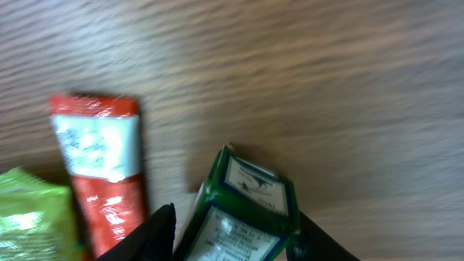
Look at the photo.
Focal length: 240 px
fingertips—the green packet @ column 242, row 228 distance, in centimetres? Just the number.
2.6
